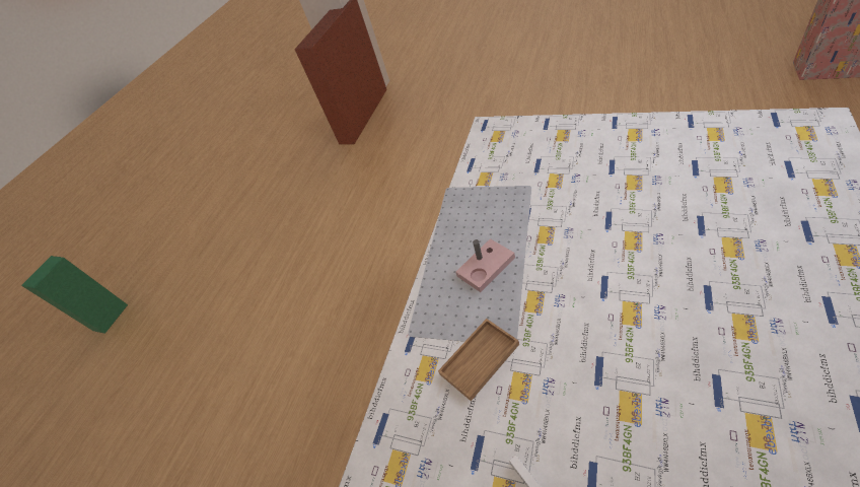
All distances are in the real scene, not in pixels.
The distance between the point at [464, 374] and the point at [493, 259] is 264 millimeters.
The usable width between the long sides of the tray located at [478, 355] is 71 millimeters.
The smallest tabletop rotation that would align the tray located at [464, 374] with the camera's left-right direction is 45°.
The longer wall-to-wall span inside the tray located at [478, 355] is 133 millimeters.
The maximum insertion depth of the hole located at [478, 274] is 9 millimeters.
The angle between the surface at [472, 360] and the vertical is 90°.
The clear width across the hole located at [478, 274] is 35 millimeters.
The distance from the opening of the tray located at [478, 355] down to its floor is 13 millimeters.
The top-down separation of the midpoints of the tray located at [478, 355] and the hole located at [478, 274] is 186 millimeters.
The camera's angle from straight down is 43°.
